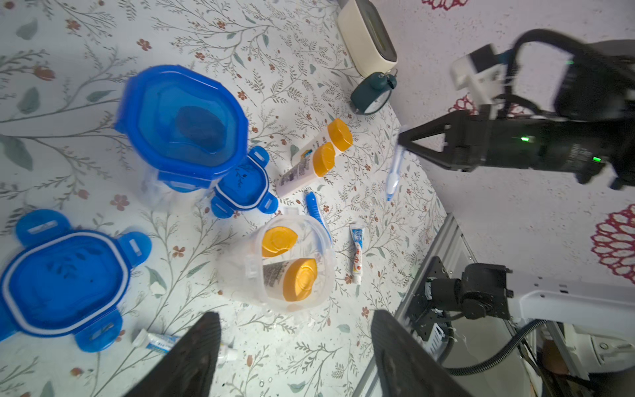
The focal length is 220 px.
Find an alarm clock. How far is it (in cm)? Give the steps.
Position in the image: (371, 94)
Edges: (361, 81), (385, 103)
Size in the image = sqrt((385 - 361)^2 + (103 - 81)^2) = 33 px
Real size: about 7.6 cm
Depth = focal length * real size / size in the image = 220 * 7.6 / 33 = 50.7 cm
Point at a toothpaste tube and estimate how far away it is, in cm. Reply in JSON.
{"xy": [356, 228], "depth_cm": 41.9}
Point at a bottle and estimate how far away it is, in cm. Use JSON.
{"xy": [316, 164], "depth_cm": 27.8}
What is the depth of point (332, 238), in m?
0.387
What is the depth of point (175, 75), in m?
0.168
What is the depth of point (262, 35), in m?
0.434
